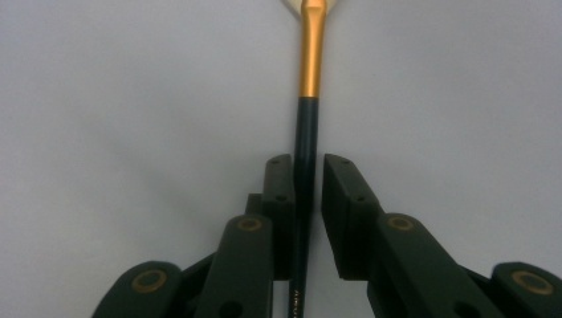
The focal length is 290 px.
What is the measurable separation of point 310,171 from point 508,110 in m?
0.084

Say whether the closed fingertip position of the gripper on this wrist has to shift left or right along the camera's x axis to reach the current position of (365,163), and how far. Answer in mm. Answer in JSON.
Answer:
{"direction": "right", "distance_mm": 24}

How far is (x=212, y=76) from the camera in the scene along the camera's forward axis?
0.109m

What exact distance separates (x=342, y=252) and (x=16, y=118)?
128 mm

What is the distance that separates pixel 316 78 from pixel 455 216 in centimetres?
7.8

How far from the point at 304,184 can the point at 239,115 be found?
3.8 cm

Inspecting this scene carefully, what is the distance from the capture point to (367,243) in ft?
0.232

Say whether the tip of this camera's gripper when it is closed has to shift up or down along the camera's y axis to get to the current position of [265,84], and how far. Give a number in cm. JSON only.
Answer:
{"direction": "up", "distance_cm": 3.5}

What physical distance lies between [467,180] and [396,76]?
5.0 cm

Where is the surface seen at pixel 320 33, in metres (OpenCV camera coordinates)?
(0.014, -0.045, 0.103)

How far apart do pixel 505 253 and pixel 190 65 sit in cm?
14.6

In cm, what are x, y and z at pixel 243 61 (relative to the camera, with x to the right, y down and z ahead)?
(-1.4, -3.7, 10.9)

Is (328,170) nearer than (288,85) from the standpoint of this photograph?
Yes

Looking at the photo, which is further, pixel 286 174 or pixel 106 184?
pixel 106 184

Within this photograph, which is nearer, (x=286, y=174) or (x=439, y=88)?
(x=286, y=174)

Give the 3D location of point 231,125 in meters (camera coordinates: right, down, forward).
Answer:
(-0.019, -0.013, 0.111)

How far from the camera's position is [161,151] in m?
0.111

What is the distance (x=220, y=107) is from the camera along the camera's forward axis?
0.362ft

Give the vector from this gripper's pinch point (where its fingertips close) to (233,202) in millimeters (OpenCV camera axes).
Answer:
(-27, 10, 1)

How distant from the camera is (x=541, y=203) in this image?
11.5cm

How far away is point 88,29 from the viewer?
107 mm

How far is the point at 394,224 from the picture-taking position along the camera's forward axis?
65 millimetres

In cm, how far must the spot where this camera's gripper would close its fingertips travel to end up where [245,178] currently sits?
2.2

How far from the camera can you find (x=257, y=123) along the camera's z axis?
0.364ft

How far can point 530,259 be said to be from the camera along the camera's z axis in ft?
0.384
